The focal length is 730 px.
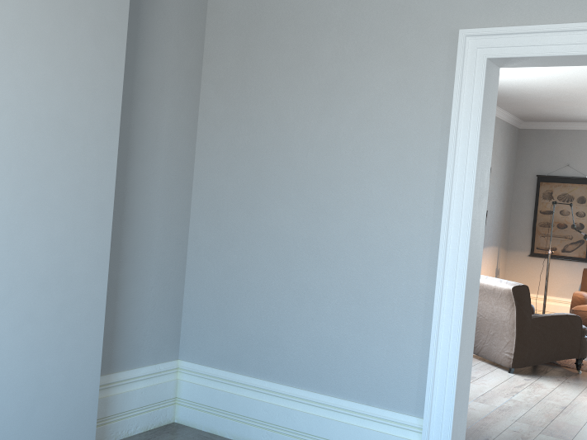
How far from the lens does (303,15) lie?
392 cm

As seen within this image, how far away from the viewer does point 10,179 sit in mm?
2843

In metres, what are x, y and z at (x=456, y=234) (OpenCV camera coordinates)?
(0.76, 0.07, 3.44)

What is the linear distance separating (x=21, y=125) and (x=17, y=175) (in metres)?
0.20

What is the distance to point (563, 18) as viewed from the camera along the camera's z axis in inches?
128

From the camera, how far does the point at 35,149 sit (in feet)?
9.62

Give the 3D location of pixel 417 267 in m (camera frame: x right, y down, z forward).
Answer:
(0.60, 0.23, 3.56)

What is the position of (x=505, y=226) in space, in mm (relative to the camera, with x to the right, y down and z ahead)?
(2949, 93, 10296)

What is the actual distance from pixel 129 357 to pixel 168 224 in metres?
0.76

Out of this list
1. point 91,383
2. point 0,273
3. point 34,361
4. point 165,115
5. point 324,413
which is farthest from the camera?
point 165,115

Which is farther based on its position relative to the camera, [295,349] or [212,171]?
[212,171]

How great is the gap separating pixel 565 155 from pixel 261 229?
731cm

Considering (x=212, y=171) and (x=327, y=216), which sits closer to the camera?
(x=327, y=216)

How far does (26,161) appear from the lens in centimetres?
290

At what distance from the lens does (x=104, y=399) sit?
12.2 ft

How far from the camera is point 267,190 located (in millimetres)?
4006

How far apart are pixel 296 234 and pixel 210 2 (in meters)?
1.47

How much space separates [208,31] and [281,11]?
0.50m

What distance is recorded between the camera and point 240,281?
13.4 ft

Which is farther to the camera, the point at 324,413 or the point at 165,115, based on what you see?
the point at 165,115

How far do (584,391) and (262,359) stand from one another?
3331 millimetres

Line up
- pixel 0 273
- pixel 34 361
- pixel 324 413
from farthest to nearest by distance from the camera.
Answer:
1. pixel 324 413
2. pixel 34 361
3. pixel 0 273

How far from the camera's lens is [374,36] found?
3702mm
